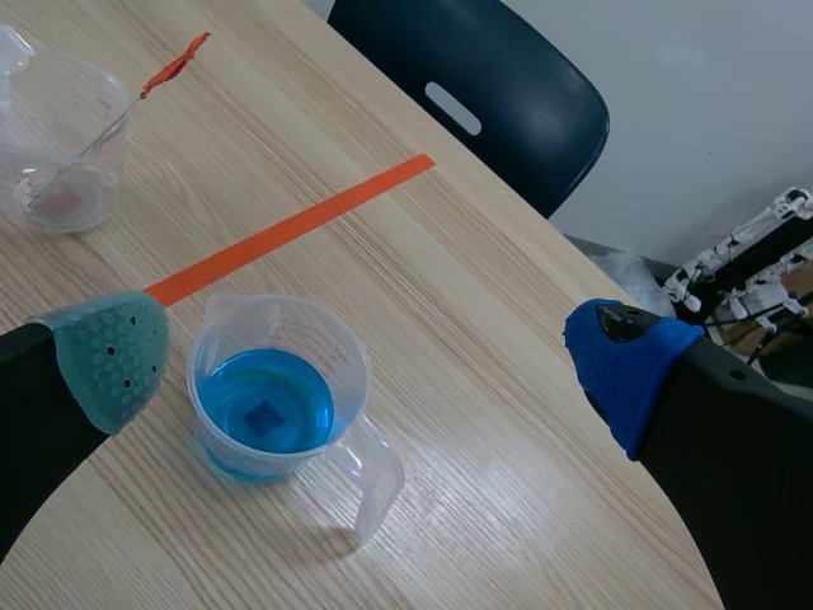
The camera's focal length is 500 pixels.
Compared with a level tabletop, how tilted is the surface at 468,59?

71 deg

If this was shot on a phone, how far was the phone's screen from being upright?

51 deg

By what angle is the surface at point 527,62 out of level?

46 deg

